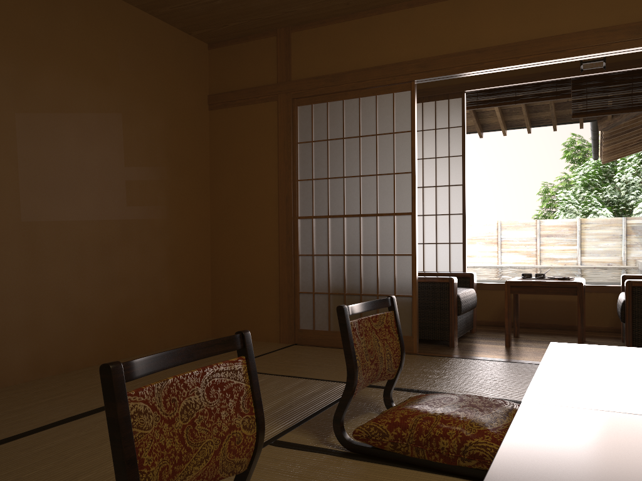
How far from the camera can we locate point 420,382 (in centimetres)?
311

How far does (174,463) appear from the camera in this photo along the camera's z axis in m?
1.19

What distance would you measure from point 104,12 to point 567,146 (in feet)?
60.6

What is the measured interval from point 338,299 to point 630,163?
35.4 ft

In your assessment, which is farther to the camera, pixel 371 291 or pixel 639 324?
pixel 371 291

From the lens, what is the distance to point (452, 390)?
2943 mm

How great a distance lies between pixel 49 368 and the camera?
3348mm

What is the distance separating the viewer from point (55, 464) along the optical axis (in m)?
1.98

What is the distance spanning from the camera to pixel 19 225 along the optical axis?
3181 millimetres

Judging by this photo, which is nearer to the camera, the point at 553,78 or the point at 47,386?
the point at 47,386

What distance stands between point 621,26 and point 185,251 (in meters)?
3.38

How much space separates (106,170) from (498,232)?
894cm

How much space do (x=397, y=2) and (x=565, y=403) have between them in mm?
3315

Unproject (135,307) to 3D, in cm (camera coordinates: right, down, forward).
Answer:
(-133, 40, 397)

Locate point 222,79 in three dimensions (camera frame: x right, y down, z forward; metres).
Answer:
(-0.83, -1.45, 4.67)

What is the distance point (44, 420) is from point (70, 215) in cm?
144

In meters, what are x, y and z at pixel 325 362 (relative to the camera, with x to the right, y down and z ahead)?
(0.03, 0.74, 3.70)

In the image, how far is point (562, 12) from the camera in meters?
3.50

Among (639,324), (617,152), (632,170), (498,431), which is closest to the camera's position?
(498,431)

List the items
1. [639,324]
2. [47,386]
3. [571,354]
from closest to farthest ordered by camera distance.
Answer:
[571,354], [47,386], [639,324]

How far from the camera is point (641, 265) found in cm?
889

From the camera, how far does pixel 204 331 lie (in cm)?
466
